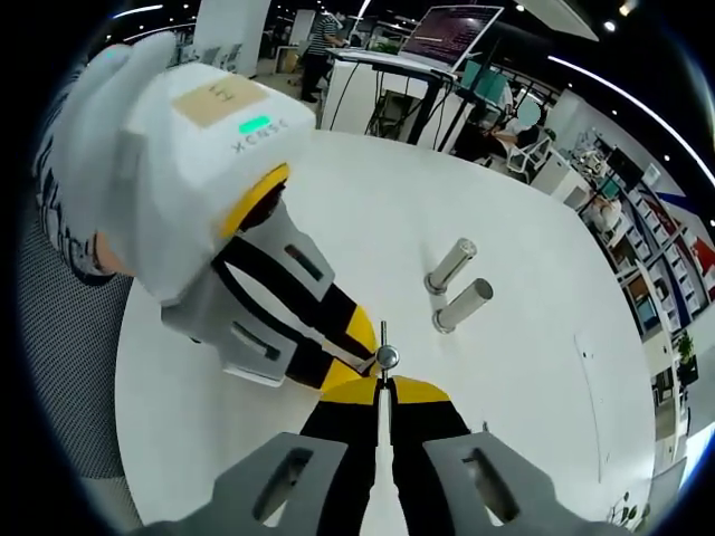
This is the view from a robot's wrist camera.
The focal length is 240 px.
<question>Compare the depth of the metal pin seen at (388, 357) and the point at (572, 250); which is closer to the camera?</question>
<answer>The metal pin seen at (388, 357)</answer>
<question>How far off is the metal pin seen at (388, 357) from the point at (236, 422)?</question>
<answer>12.2 cm</answer>
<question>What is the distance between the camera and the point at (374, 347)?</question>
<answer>14.6 cm</answer>
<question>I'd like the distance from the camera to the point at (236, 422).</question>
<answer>12.2 cm</answer>
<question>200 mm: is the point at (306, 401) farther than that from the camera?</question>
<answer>No</answer>
